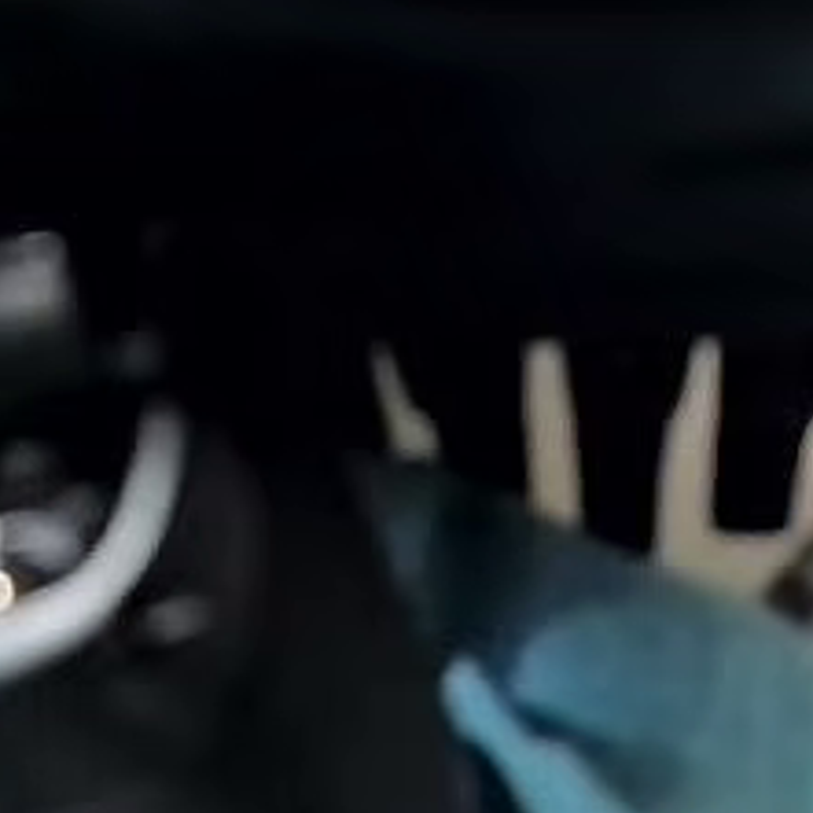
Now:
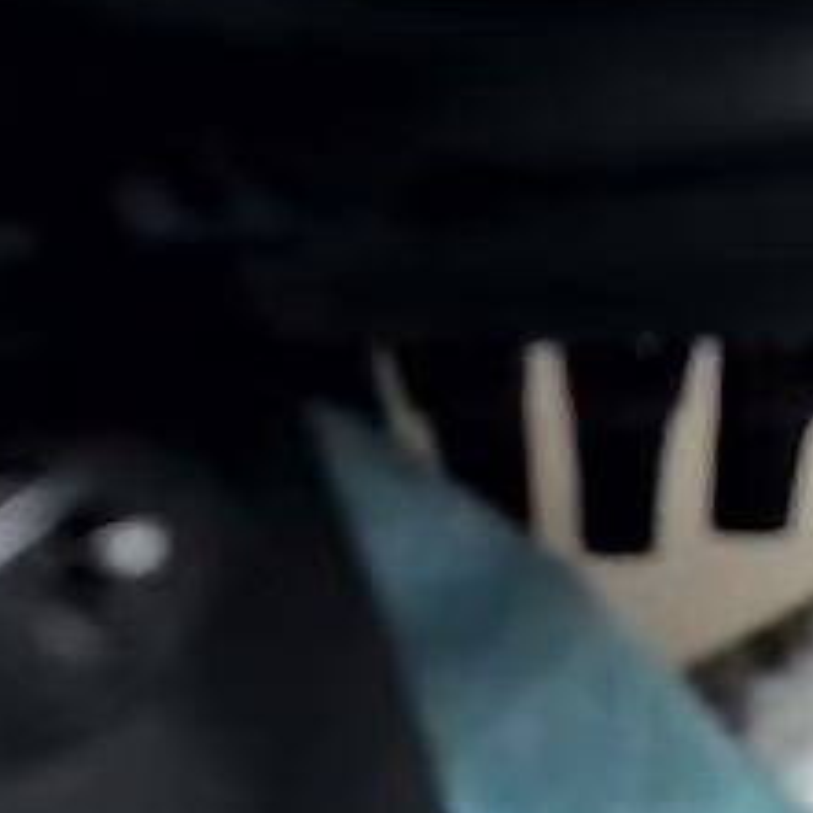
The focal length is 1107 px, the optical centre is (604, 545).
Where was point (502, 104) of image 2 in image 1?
on the gripper
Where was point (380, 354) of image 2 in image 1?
on the gripper
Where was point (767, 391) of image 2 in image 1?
on the gripper
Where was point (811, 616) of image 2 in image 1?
out of view
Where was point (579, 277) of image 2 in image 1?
on the gripper
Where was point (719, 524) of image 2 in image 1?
on the gripper
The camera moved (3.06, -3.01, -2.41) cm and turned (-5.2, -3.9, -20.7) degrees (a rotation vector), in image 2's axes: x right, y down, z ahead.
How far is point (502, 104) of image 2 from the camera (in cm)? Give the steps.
In image 1: it moves with the camera, so can't triangulate
Depth by eye ~ 5.3 cm
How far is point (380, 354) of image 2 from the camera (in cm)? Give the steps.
In image 1: it moves with the camera, so can't triangulate
Depth by eye ~ 12.4 cm
